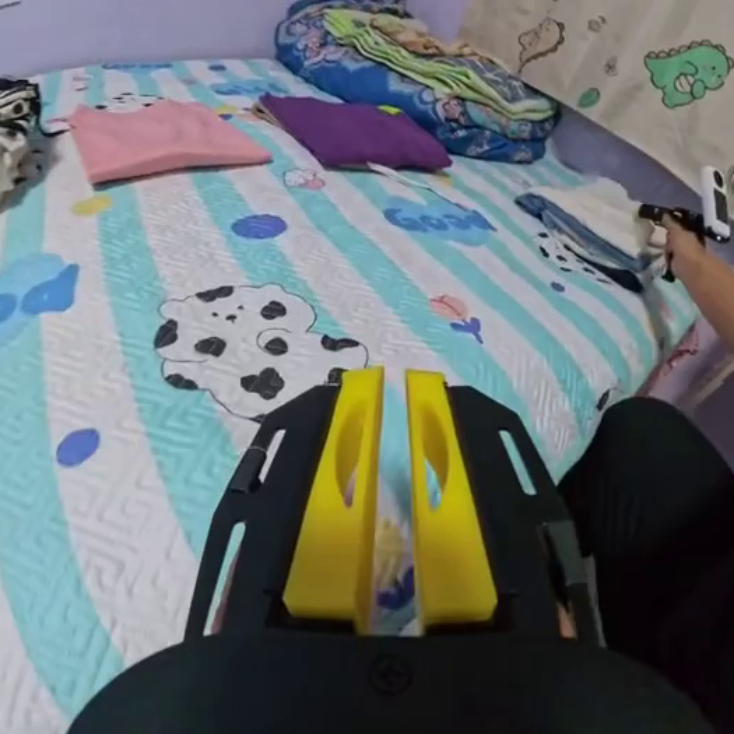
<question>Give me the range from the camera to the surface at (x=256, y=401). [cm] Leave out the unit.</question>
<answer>43.1</answer>
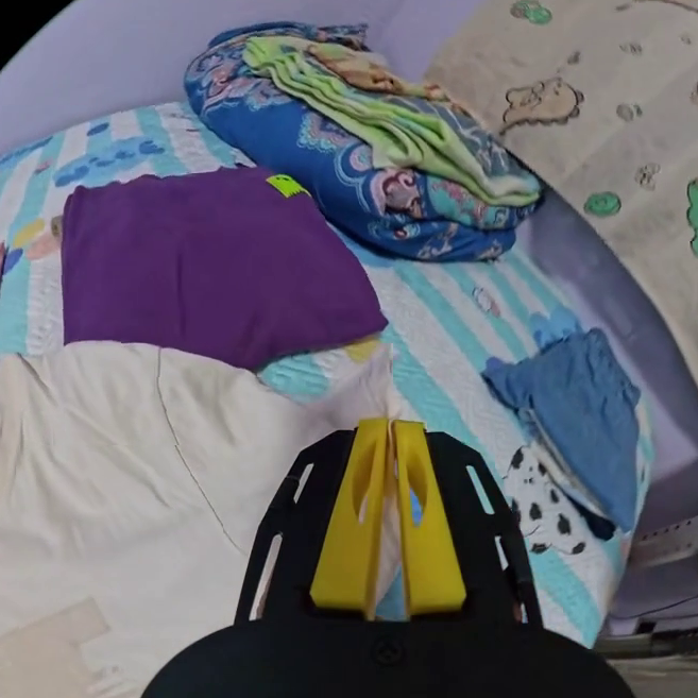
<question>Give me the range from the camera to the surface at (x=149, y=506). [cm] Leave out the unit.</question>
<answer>24.6</answer>
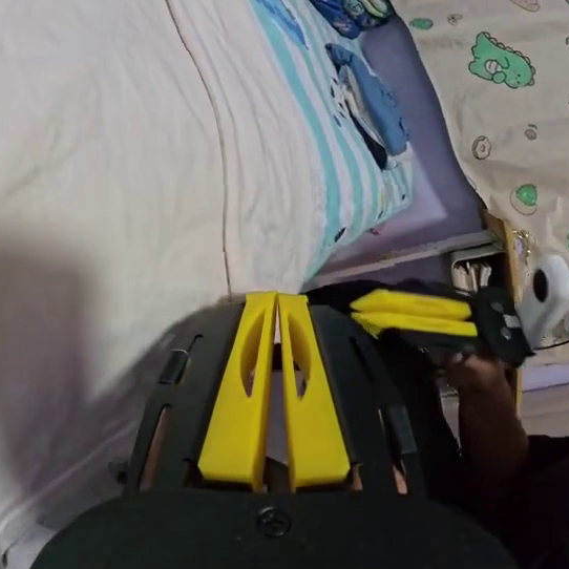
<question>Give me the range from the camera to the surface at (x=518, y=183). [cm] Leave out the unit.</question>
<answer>110.1</answer>
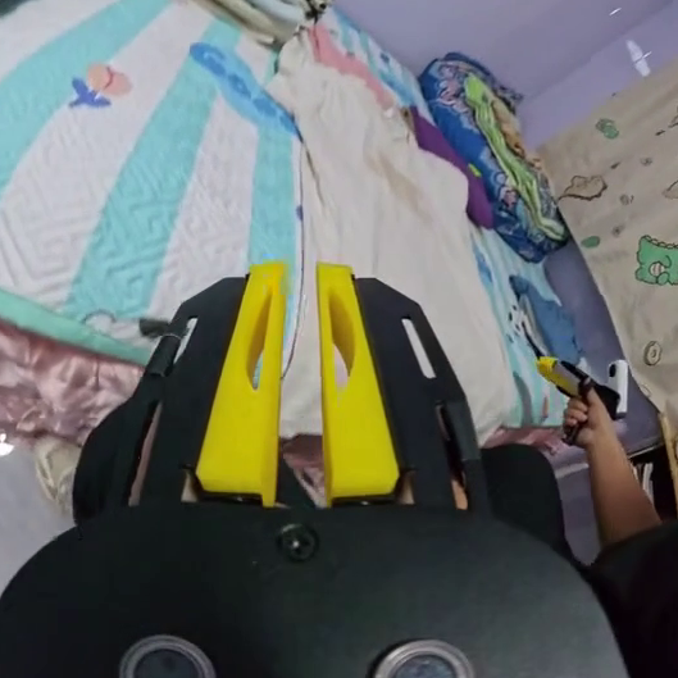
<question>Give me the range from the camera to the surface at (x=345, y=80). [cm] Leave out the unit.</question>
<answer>88.5</answer>
